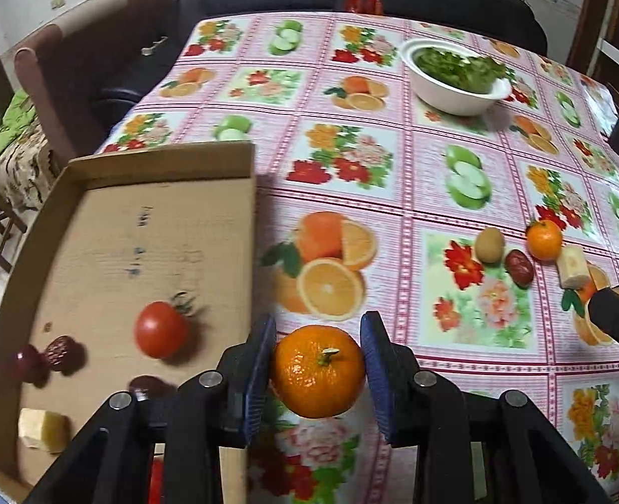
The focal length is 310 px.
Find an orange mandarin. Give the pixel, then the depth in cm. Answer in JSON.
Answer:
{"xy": [318, 377], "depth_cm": 9.7}

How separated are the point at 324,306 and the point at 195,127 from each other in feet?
0.82

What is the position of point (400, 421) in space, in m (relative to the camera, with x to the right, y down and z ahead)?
(0.022, 0.043, 0.067)

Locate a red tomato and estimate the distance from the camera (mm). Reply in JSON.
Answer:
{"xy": [161, 329], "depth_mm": 159}

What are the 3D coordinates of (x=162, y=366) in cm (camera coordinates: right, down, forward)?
(-9.3, 7.3, 17.1)

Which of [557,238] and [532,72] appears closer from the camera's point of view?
[557,238]

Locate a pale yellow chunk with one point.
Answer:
(43,428)

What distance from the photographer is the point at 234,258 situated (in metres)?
0.22

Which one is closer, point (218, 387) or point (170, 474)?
point (170, 474)

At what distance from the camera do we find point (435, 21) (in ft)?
3.26

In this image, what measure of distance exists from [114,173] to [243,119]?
152mm

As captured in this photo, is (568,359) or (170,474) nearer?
(170,474)

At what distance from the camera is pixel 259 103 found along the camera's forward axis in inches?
13.22

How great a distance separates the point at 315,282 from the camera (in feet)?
0.69

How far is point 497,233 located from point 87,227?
13.82 inches

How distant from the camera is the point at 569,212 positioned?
24.1 centimetres

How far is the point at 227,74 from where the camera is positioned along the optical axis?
0.38 meters

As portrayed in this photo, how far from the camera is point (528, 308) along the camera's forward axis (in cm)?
19.1

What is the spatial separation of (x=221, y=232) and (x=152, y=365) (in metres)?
0.11

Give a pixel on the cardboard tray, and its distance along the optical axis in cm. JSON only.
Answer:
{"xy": [242, 162], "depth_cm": 25.3}

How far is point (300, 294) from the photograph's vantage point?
0.677 ft
